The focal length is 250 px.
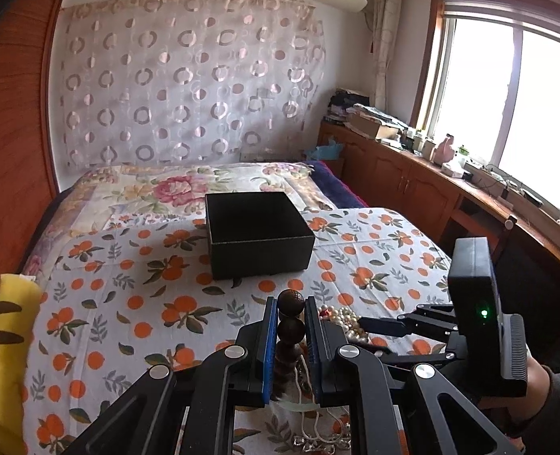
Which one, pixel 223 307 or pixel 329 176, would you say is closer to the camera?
pixel 223 307

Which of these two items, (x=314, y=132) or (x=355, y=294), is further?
(x=314, y=132)

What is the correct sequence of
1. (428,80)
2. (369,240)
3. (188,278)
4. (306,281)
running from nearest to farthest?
(188,278)
(306,281)
(369,240)
(428,80)

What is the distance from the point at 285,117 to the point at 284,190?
116.1cm

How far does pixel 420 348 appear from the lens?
0.23m

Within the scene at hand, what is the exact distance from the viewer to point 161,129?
172.4 cm

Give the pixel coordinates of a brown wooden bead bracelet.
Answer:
(289, 311)

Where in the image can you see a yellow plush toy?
(0,355)

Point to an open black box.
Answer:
(258,233)

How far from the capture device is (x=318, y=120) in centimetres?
219.1

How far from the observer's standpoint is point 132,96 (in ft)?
4.83

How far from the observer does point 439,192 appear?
3.963ft

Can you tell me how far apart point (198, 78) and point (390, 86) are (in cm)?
164.8

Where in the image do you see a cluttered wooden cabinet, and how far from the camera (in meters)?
(431,182), 1.251 meters

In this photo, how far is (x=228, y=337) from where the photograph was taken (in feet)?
0.75

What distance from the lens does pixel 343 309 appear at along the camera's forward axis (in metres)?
0.28

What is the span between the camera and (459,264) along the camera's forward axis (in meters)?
0.12

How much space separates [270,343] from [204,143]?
2109 millimetres

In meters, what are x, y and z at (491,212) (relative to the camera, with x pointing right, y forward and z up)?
(1.064, 0.903, 0.098)

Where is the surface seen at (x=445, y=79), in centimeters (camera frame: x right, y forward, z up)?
(133.2, 141.5, 126.1)

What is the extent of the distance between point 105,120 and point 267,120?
139.5 centimetres
